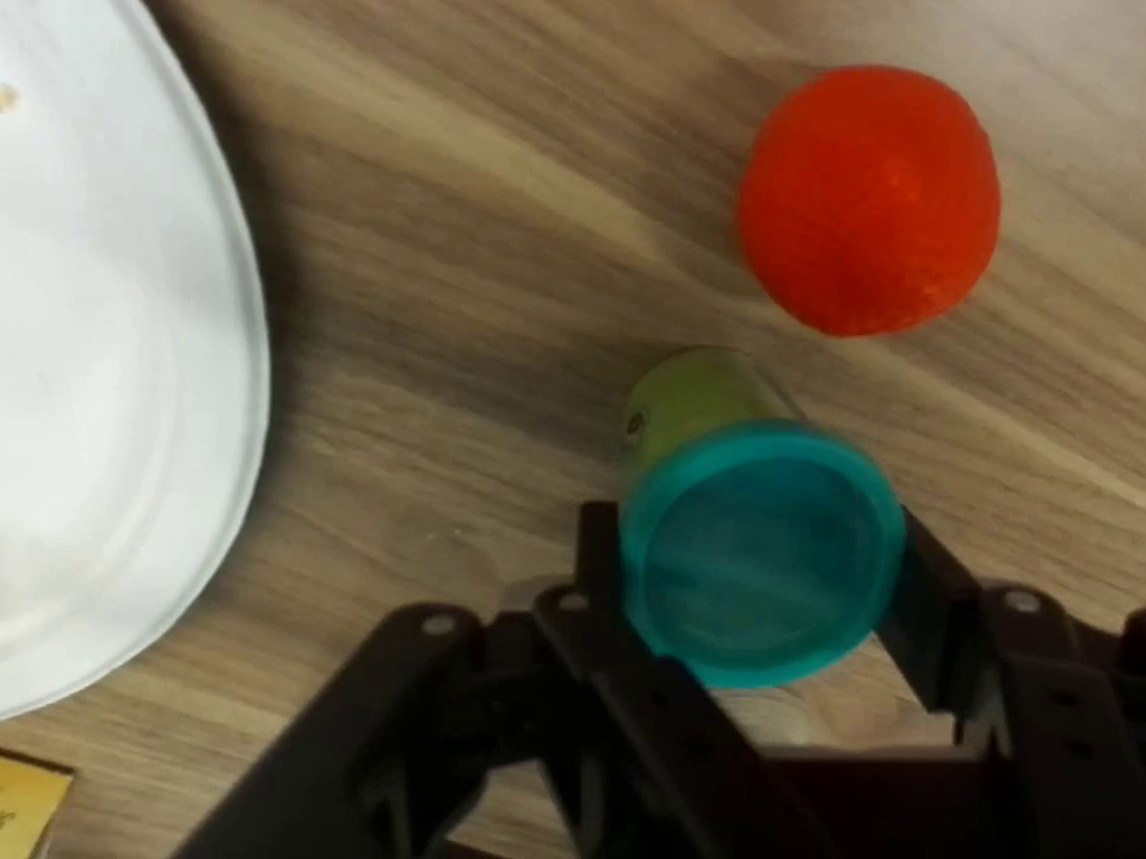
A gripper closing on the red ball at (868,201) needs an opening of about 1.6 in.
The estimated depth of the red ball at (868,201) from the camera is 5.0 in.
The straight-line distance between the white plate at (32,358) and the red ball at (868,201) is 6.5 in.
